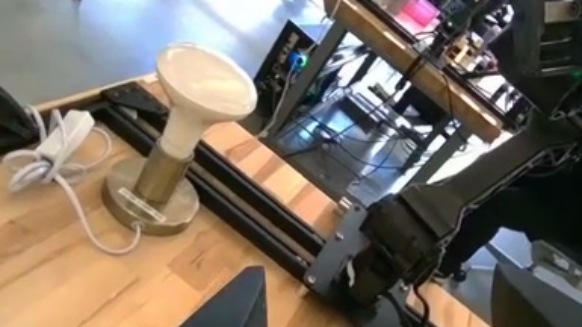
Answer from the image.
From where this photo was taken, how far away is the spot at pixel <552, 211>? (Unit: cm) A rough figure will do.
~182 centimeters

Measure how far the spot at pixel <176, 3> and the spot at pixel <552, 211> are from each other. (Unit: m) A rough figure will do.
~2.38 meters

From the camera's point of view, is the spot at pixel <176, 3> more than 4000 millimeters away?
no

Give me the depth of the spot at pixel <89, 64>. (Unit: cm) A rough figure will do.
~217 centimeters

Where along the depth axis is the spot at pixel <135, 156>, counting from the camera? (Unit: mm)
~576 millimeters

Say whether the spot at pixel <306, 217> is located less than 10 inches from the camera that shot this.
no

